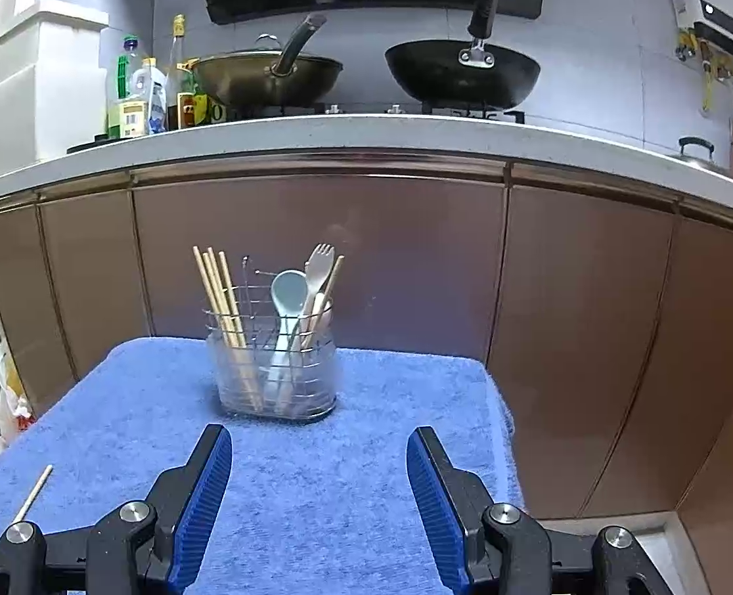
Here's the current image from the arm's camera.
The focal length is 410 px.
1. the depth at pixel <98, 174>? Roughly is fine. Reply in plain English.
The range from the camera to pixel <98, 174> is 0.54 m.
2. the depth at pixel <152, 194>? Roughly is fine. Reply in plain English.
The range from the camera to pixel <152, 194> is 0.55 m.
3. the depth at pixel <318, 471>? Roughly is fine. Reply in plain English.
The range from the camera to pixel <318, 471> is 0.36 m.
